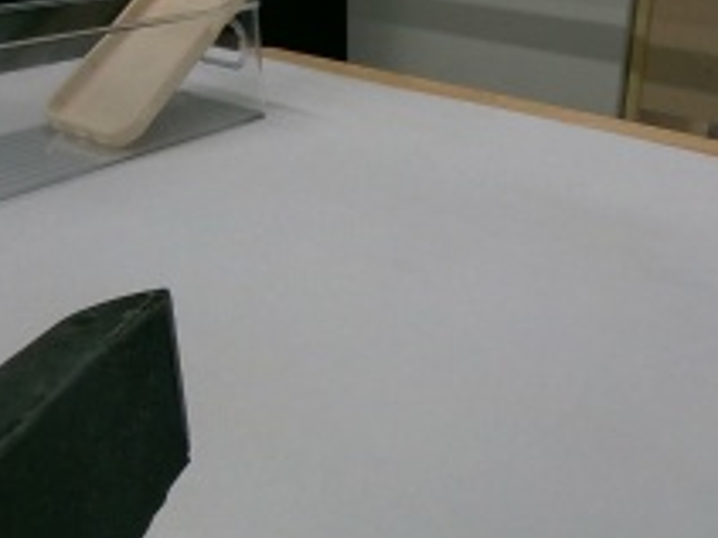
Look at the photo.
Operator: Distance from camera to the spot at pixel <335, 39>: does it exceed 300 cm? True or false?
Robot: false
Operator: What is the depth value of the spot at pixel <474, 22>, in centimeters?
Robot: 167.4 cm
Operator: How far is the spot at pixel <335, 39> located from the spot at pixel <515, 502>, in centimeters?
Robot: 154.1 cm
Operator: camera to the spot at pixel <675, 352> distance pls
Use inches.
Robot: 9.8 in
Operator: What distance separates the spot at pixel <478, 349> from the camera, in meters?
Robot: 0.260 m
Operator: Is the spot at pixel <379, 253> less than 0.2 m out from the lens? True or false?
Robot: false
